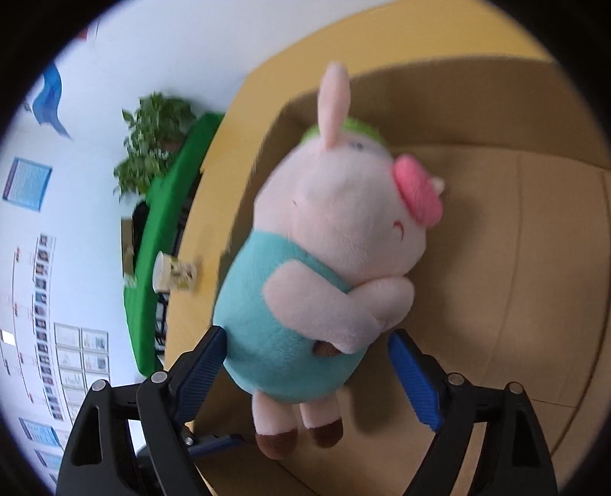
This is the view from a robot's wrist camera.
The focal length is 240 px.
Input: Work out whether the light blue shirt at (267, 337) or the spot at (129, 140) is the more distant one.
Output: the spot at (129, 140)
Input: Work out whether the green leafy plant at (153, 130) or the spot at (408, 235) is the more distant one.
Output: the green leafy plant at (153, 130)
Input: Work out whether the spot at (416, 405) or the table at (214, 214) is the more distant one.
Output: the table at (214, 214)
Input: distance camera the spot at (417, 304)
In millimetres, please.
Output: 139 mm
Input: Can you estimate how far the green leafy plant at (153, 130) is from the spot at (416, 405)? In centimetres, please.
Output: 107.9 cm
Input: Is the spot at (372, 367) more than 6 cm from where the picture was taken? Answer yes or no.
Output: yes
